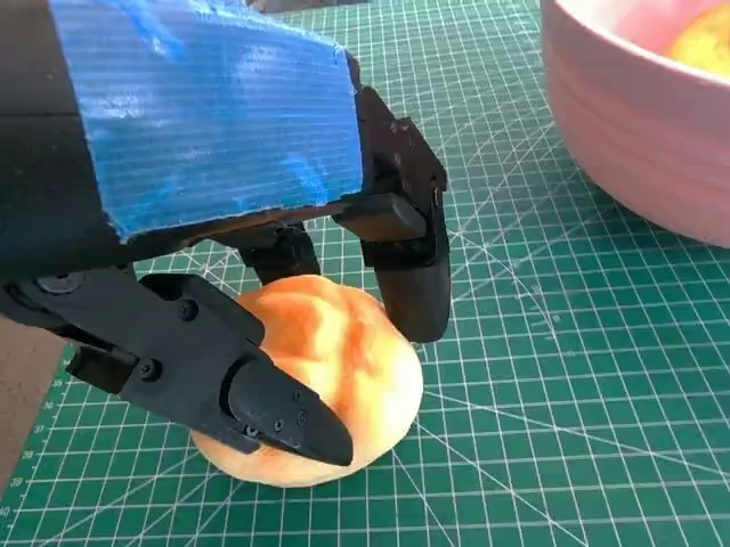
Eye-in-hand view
**Given the point at (617, 315) and the point at (331, 487), return the one farther from the camera.**
The point at (617, 315)

**Report the depth value at the point at (617, 302).**
7.3 inches

**Distance, the point at (617, 315) to the point at (621, 172)?**
2.3 inches

**Can you tell if the point at (626, 377) is more than 20 inches away from the camera? Answer yes or no.**
No

**Judge whether the point at (621, 172) lies more than 10 inches away from the camera. Answer yes or no.**
No

**What's the range from the camera to the point at (597, 466)?**
5.8 inches

